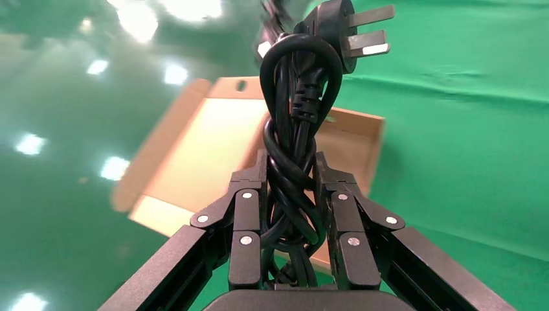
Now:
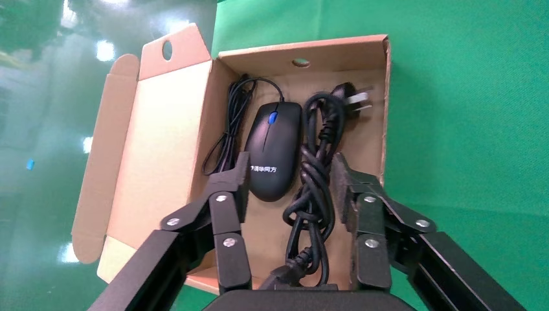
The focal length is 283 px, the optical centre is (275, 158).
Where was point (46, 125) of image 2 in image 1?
[115, 91]
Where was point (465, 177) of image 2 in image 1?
[418, 192]
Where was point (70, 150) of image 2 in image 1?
[133, 114]
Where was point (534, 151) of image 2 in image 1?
[454, 186]
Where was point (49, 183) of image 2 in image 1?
[104, 133]
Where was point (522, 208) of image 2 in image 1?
[444, 213]
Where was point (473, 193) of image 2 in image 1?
[421, 201]
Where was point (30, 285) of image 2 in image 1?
[59, 207]
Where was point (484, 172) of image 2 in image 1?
[428, 191]
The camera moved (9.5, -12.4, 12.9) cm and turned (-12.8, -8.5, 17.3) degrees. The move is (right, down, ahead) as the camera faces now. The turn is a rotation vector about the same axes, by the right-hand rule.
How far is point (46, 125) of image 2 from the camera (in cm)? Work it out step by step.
In image 1: (115, 91)
Lens distortion: small
Without the rotation = (115, 91) rotated by (12.8, 8.5, -17.3) degrees = (137, 74)
Parallax in x = 137 - 46 = 91 px
Pixels from centre = 137 - 275 = -138 px
Depth = (focal length × move right - pixels from centre × move ahead) / parallax = (283 × 9.5 - (-138) × 12.9) / 91 = (2688.5 - (-1780.2)) / 91 = 4468.7 / 91 = 49.1 cm
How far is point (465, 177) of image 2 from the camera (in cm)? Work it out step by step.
In image 1: (418, 192)
Lens distortion: small
Without the rotation = (418, 192) rotated by (12.8, 8.5, -17.3) degrees = (472, 74)
Parallax in y = 74 - 177 = -103 px
Pixels from centre = 74 - 158 = -84 px
Depth = (focal length × move down - pixels from centre × move ahead) / parallax = (283 × (-12.4) - (-84) × 12.9) / (-103) = (-3509.2 - (-1083.6)) / (-103) = -2425.6 / (-103) = 23.5 cm
